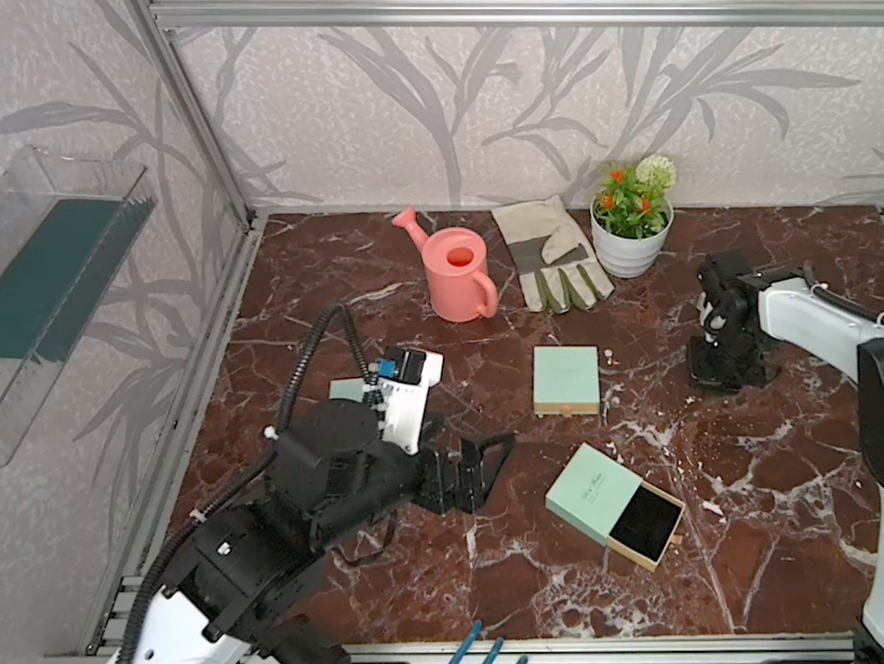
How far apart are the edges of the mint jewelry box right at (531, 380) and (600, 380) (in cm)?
9.8
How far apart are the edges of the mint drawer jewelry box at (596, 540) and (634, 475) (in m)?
0.094
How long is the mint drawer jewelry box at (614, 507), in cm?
16.0
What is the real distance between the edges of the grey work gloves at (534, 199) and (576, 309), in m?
0.243
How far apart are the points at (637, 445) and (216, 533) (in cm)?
58.8
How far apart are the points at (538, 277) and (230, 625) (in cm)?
72.9
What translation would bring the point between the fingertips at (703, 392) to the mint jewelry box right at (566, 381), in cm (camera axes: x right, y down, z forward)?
-19.9, -1.9, -1.6
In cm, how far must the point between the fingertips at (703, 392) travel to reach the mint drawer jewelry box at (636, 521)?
23.2
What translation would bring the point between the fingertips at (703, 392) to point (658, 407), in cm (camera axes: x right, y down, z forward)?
-6.6, 2.0, -0.6
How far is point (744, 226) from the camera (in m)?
1.217
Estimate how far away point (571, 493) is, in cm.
87.3
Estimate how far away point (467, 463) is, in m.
0.608
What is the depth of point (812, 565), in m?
0.850
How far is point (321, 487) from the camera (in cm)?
51.2
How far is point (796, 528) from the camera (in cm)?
87.5
